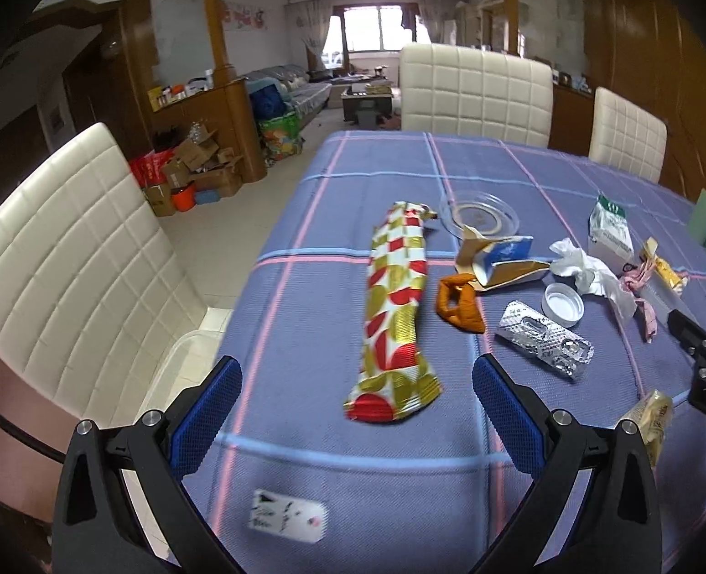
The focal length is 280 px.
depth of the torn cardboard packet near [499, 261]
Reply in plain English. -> Maybe 213 mm.
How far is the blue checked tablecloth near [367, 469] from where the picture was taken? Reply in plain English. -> The camera is 131 mm from the blue checked tablecloth near [367, 469].
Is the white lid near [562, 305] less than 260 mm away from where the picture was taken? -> yes
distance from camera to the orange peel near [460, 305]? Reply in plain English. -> About 181 mm from the camera.
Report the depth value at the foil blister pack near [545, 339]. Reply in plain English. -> Roughly 150 mm from the viewpoint.
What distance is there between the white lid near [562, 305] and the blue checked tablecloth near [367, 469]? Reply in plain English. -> It comes to 192 mm.
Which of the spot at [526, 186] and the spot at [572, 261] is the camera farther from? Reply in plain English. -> The spot at [526, 186] is the farther one.
